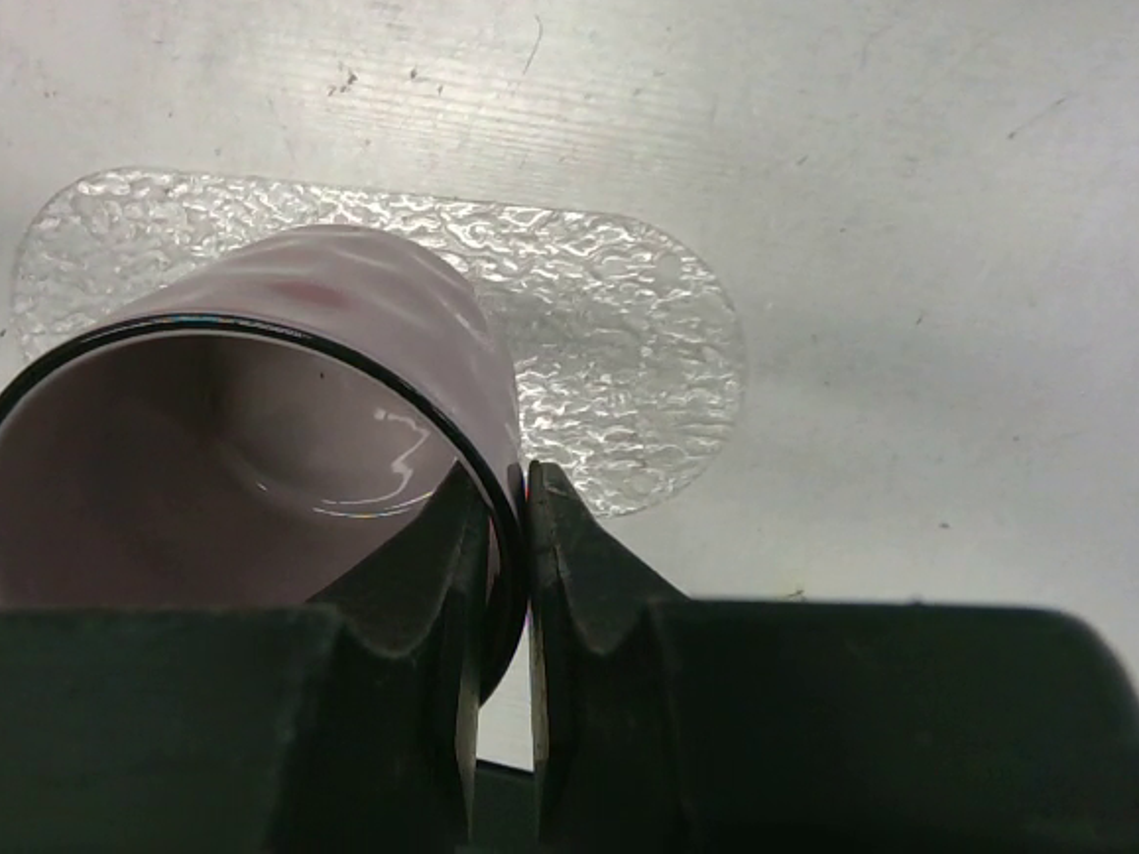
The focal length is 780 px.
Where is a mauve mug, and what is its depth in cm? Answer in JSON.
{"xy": [217, 449], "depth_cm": 17.4}
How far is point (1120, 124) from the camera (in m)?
0.260
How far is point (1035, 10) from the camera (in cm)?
25.6
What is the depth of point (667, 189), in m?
0.281
